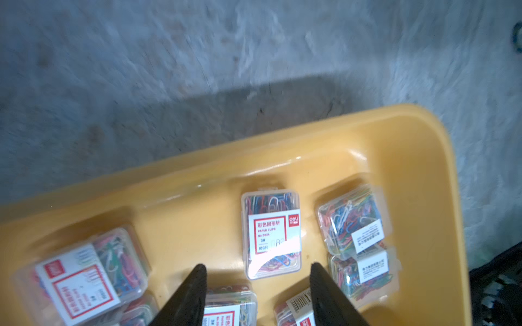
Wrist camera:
You point straight at the red label at column 55, row 269 after moving 13.5 centimeters left and 2.5 centimeters down.
For the fingertips to be even with the red label at column 55, row 269, the arm must advance 1.7 centimeters.
The remaining forward travel before the fingers are even with the yellow tray at column 176, row 197 is 6.8 centimeters.
